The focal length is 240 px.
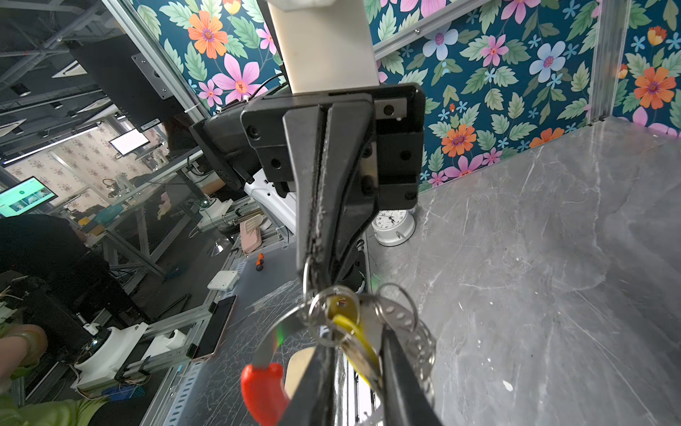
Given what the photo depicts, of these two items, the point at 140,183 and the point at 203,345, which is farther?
the point at 140,183

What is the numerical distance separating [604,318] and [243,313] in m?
0.762

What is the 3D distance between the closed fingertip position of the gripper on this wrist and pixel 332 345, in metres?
0.021

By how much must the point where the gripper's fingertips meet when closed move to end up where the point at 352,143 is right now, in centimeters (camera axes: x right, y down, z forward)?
(-0.1, -7.7, 1.6)

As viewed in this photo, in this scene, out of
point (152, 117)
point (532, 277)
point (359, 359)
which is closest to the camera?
point (359, 359)

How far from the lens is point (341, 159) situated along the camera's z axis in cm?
10.6

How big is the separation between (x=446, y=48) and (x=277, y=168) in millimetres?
639

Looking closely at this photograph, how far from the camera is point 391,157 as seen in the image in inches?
5.91

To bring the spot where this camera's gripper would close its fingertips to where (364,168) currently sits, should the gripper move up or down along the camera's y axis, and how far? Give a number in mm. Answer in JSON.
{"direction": "up", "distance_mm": 71}

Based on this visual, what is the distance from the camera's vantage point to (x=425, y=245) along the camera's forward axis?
589 mm

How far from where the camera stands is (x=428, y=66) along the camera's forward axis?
0.632m

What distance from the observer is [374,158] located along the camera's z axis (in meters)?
0.141

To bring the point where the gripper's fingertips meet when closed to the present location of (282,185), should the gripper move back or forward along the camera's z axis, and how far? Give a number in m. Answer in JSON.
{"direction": "forward", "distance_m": 0.077}

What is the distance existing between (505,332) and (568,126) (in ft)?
2.185

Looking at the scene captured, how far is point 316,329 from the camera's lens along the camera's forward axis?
0.085m

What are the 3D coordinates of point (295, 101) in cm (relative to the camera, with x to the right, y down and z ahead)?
(-3.4, -5.4, 13.3)

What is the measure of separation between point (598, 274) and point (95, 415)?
1249mm

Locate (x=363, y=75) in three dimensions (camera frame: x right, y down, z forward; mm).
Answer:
(4, -71, 139)

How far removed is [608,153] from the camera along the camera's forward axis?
0.559 m

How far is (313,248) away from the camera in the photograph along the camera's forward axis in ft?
0.290

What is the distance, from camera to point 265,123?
0.133 m

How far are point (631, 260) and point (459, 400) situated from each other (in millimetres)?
349

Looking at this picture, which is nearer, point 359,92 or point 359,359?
point 359,359

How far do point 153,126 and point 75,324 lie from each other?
56.2 centimetres

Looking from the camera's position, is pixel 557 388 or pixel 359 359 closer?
pixel 359 359

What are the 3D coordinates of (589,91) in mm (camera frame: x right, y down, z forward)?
(652, -302, 671)

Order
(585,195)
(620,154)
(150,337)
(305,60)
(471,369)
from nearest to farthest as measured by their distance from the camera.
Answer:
(305,60) < (471,369) < (585,195) < (620,154) < (150,337)
